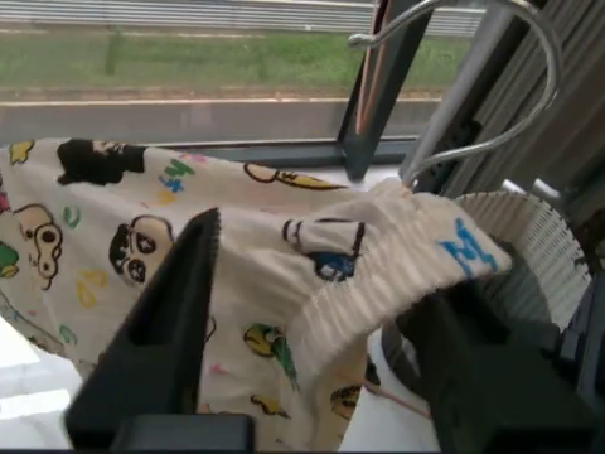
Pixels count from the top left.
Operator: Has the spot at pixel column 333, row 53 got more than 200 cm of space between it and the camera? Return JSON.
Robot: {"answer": false}
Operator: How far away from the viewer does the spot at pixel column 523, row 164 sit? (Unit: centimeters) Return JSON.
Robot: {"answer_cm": 169.8}
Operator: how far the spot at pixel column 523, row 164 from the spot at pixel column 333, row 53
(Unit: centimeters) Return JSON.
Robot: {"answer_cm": 89.4}
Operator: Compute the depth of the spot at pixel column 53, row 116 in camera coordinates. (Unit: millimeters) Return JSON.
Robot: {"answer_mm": 1230}
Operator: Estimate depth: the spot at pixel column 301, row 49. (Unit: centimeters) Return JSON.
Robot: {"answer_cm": 133.7}
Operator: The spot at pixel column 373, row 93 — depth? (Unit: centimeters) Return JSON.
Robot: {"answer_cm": 142.7}
